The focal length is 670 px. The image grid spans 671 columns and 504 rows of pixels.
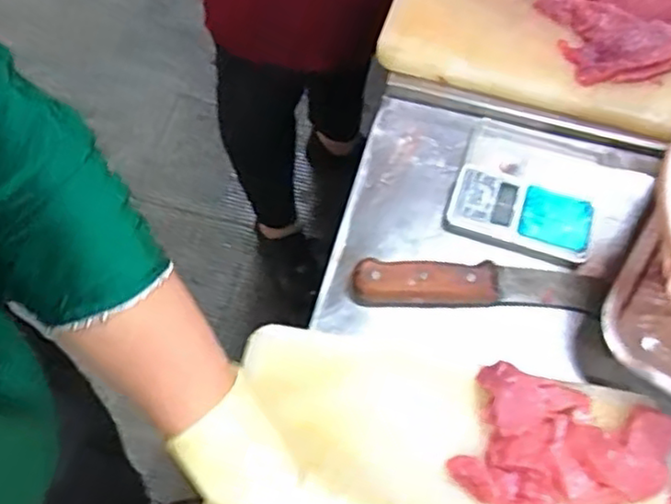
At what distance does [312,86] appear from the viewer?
1.435 m

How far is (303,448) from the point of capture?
1.563ft

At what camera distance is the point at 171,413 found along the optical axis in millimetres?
366

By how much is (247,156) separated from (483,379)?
2.748 ft

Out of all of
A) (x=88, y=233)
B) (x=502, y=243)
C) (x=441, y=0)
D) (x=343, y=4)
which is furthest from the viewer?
(x=343, y=4)

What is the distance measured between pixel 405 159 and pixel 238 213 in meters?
0.901

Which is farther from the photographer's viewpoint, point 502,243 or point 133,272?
point 502,243

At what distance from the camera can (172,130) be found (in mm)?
1597

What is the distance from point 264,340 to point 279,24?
18.45 inches

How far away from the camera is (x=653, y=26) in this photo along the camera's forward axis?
24.40 inches

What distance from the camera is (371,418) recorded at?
0.492 metres

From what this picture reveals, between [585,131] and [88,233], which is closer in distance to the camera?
[88,233]

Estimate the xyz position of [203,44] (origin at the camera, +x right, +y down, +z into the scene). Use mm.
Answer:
(-335, -526, 1701)

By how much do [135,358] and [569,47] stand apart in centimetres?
48.6

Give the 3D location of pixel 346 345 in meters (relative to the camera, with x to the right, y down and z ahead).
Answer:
(0.009, 0.072, 0.519)

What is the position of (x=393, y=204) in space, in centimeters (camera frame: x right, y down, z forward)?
(5.1, -4.1, 58.1)

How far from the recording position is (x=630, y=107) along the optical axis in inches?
23.51

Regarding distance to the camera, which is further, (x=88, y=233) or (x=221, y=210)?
(x=221, y=210)

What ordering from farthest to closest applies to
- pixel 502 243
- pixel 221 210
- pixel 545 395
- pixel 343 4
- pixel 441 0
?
pixel 221 210
pixel 343 4
pixel 441 0
pixel 502 243
pixel 545 395

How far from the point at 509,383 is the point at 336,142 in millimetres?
1031

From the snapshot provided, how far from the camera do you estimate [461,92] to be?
0.626m

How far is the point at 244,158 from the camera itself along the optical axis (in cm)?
124.0

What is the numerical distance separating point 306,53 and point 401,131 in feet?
0.932
